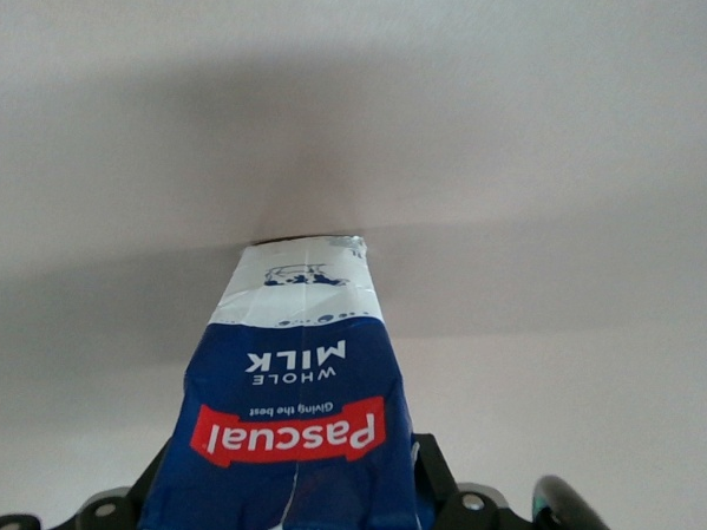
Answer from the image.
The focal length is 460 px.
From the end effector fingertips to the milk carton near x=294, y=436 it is 5cm.
